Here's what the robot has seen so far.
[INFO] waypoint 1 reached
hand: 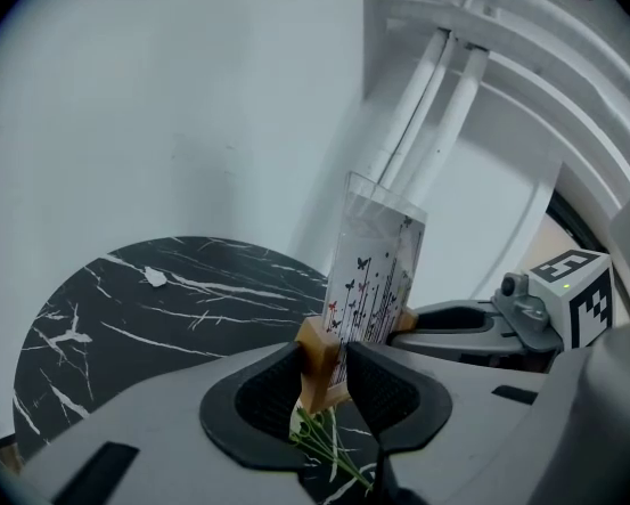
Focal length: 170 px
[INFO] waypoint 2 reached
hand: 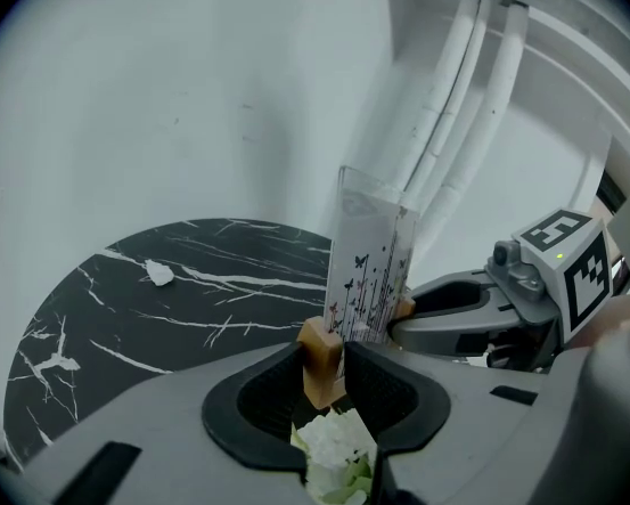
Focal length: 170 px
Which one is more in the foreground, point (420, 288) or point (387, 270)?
Point (387, 270)
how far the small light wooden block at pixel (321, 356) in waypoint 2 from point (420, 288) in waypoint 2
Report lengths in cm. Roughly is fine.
13 centimeters
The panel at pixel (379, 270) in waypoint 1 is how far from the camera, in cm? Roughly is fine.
11 centimeters
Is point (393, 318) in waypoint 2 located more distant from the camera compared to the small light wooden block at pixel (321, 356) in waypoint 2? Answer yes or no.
Yes
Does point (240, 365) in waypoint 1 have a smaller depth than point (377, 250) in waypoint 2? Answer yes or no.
Yes
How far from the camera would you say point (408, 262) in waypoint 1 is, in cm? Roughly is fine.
12 centimeters
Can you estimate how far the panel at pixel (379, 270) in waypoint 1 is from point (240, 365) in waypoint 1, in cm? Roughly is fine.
10 centimeters
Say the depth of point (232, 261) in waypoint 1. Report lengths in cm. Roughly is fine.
46 centimeters
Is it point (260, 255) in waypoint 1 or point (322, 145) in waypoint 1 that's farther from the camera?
Point (322, 145) in waypoint 1
